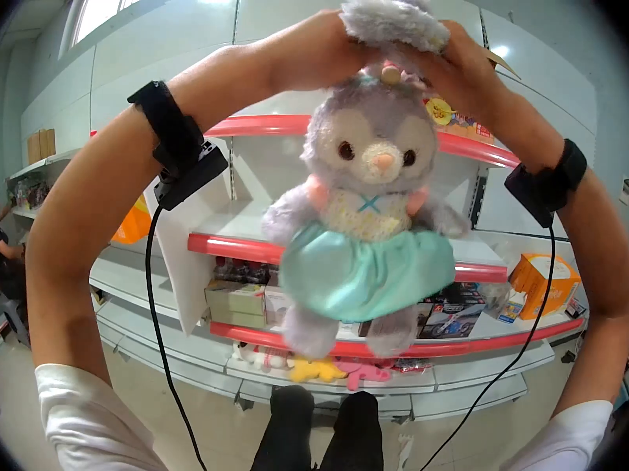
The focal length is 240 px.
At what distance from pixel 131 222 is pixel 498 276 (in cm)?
102.0

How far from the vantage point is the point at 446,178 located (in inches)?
29.41

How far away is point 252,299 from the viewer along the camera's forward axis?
64.2cm

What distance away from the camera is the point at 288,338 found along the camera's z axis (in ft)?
0.86

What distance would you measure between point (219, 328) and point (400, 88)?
0.79 metres

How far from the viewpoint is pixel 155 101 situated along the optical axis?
4.24 inches

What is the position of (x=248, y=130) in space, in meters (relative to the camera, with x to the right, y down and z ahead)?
(-0.220, -0.354, 0.737)

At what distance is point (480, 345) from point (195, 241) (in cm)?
99.3

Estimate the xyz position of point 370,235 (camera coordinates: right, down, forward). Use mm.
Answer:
(58, 0, 245)

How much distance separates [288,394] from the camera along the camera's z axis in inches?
23.59

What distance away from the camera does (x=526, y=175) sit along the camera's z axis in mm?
174

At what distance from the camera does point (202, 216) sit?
2.104 ft

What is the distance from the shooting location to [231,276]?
2.335 feet

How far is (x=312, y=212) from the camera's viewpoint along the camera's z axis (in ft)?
0.88

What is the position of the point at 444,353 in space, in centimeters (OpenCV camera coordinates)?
(44.5, 39.8, 66.2)

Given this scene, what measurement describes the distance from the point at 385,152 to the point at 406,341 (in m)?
0.22
